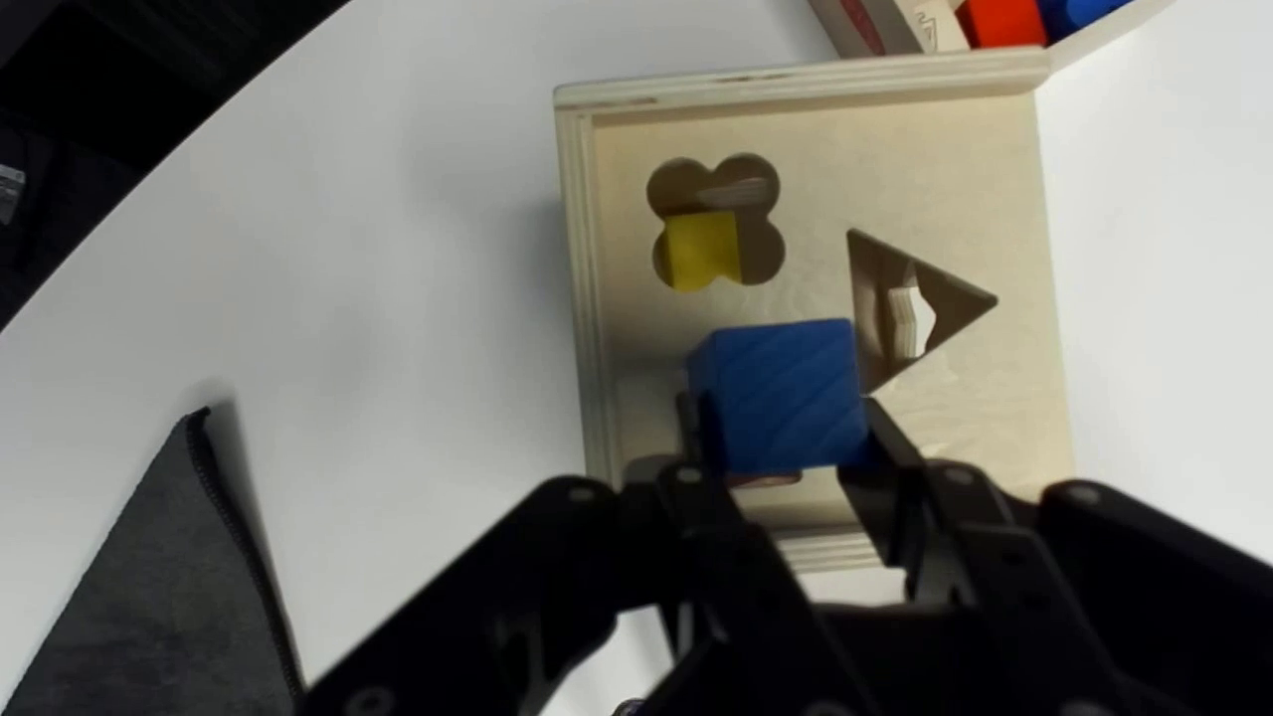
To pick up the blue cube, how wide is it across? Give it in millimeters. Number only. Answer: 33
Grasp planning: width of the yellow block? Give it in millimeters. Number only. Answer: 21
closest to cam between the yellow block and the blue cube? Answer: blue cube
